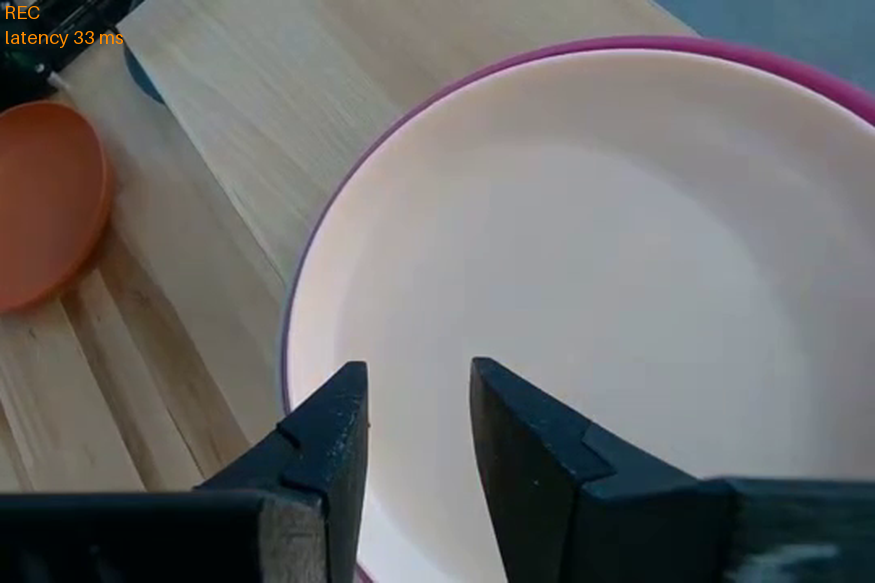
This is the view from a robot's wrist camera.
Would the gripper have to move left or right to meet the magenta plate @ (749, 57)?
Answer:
right
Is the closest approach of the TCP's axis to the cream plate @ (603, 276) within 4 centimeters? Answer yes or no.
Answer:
no
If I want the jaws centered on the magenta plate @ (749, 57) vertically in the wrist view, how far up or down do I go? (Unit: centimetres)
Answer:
up 6.7 centimeters
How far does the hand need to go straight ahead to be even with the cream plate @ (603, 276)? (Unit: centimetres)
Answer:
approximately 6.8 centimeters
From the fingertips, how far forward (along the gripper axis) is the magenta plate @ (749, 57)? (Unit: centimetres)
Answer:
approximately 7.0 centimeters
